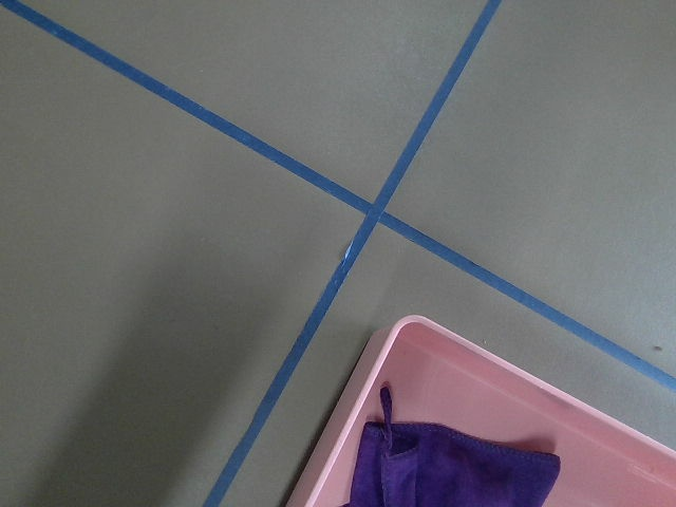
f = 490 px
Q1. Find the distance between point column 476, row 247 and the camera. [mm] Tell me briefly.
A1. Point column 476, row 247 has a depth from the camera of 397 millimeters.

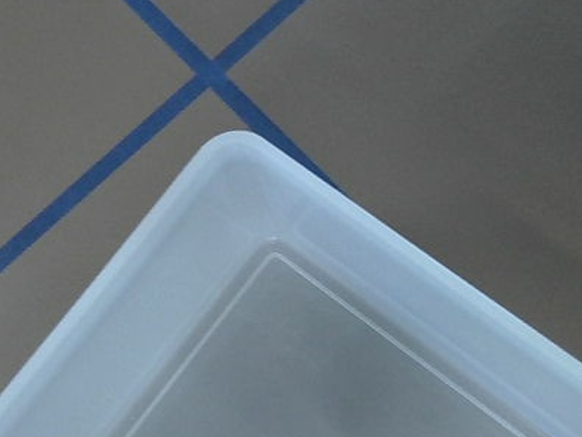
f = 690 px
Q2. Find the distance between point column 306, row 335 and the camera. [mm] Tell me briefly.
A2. Point column 306, row 335 has a depth from the camera of 298 millimeters.

